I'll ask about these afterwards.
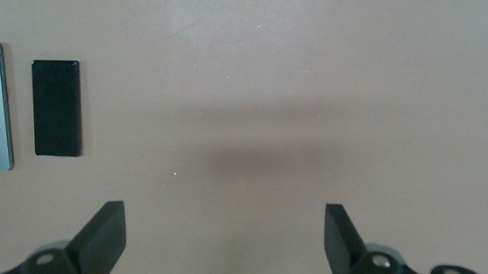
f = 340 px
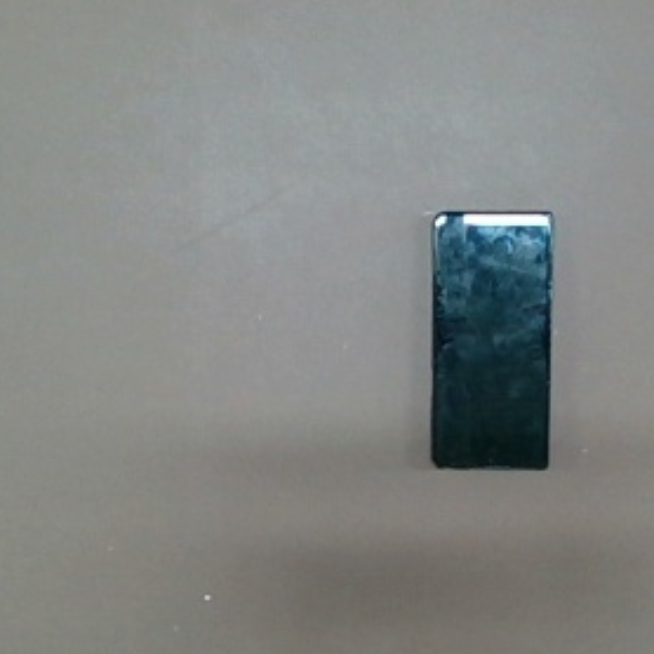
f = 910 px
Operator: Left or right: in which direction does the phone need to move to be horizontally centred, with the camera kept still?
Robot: Left
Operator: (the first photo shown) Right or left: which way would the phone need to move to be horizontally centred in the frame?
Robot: Right
